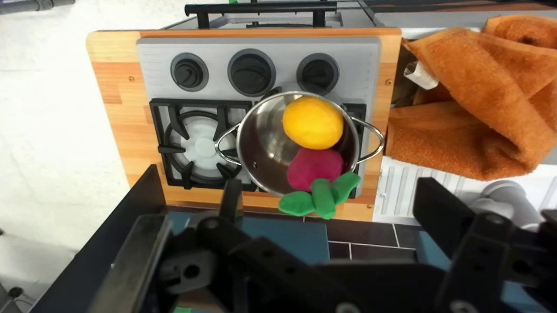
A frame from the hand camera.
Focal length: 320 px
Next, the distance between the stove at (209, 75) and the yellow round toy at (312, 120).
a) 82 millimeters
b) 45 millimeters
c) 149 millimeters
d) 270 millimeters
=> c
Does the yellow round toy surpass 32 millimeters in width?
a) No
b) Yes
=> b
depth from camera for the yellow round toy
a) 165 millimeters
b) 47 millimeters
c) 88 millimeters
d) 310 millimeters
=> d
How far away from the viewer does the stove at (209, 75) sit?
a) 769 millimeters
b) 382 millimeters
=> b
